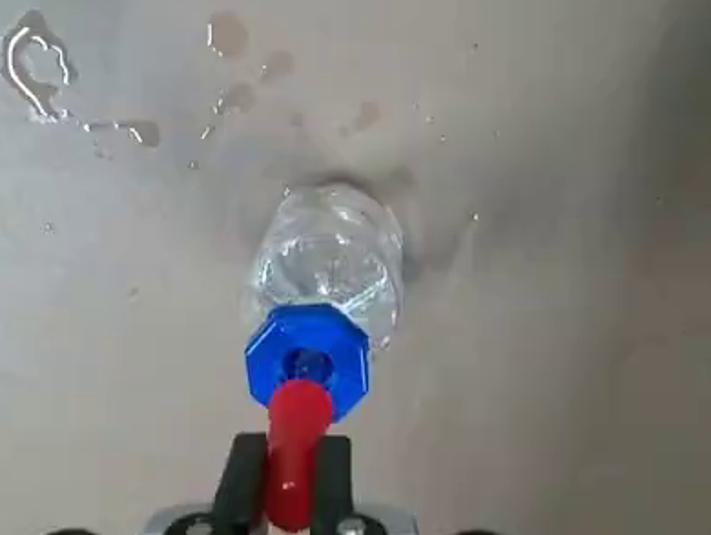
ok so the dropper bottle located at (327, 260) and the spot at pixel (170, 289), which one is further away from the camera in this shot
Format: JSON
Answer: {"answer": "spot at pixel (170, 289)"}
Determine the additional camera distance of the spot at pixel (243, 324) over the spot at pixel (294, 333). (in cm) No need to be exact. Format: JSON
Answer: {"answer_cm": 13}
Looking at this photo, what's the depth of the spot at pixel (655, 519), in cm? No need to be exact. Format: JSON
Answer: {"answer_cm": 34}
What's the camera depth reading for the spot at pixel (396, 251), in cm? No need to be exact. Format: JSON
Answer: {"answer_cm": 28}
